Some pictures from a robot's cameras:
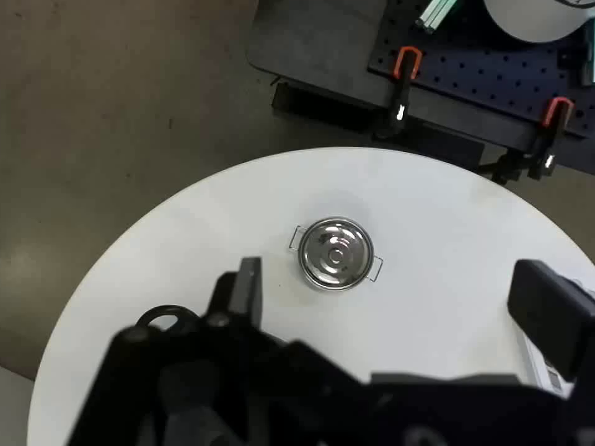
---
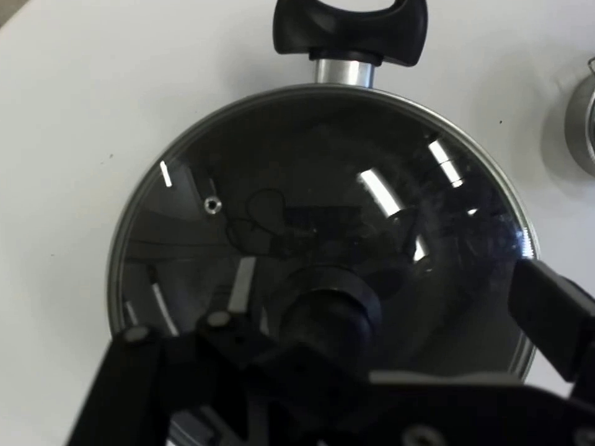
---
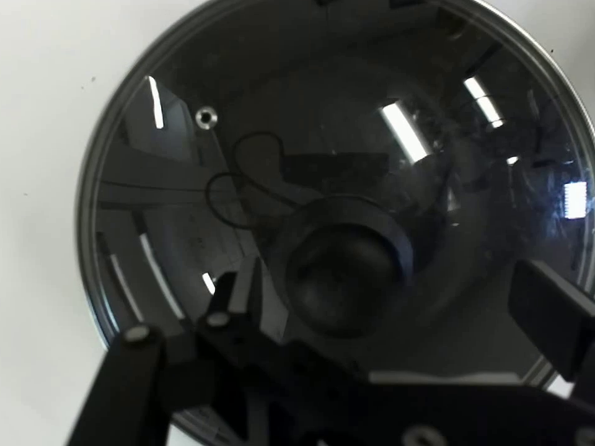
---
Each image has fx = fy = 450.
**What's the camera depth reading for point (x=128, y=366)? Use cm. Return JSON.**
{"result_cm": 9.7}

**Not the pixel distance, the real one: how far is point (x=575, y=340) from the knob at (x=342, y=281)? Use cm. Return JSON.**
{"result_cm": 7.4}

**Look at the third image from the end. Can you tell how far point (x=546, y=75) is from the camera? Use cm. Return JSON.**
{"result_cm": 58.0}

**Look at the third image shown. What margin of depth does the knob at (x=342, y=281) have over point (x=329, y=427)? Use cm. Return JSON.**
{"result_cm": 8.8}

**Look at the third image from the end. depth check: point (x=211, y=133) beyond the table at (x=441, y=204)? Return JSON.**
{"result": true}

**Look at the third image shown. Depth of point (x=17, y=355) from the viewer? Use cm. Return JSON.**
{"result_cm": 36.7}

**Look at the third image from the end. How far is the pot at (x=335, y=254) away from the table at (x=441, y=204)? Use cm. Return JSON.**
{"result_cm": 16.7}

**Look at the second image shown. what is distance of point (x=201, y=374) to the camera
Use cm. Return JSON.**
{"result_cm": 11.2}

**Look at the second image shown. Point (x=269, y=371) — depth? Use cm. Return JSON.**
{"result_cm": 9.0}

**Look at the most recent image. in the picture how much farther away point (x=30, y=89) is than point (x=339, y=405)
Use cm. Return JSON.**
{"result_cm": 25.0}

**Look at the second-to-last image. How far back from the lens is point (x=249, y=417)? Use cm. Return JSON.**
{"result_cm": 10.2}

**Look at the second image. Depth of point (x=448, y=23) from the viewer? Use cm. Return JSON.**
{"result_cm": 35.2}

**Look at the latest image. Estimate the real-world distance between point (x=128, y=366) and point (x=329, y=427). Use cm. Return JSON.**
{"result_cm": 4.6}

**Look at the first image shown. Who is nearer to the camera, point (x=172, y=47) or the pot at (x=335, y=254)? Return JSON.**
{"result": "pot at (x=335, y=254)"}

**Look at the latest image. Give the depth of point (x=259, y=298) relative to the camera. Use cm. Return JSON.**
{"result_cm": 13.5}

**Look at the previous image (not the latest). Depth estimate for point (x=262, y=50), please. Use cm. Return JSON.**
{"result_cm": 36.2}

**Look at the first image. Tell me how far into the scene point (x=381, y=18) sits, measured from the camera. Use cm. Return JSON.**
{"result_cm": 58.9}

